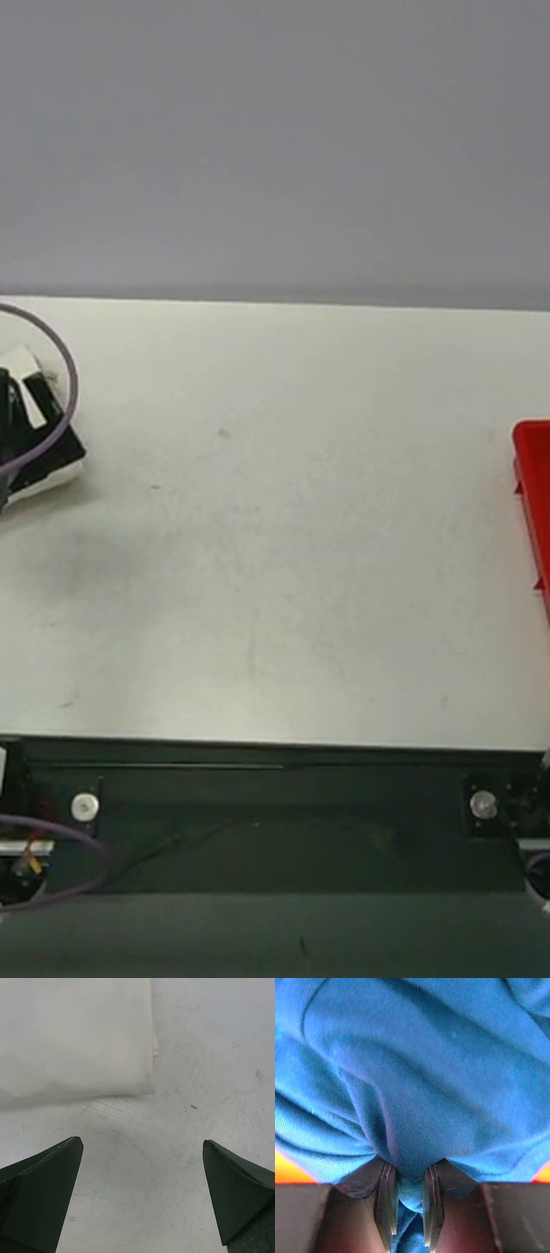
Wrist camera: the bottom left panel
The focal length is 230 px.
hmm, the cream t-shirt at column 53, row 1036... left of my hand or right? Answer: Hmm, left.
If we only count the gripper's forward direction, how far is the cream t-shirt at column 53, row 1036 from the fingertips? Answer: I'd say 0.106 m.
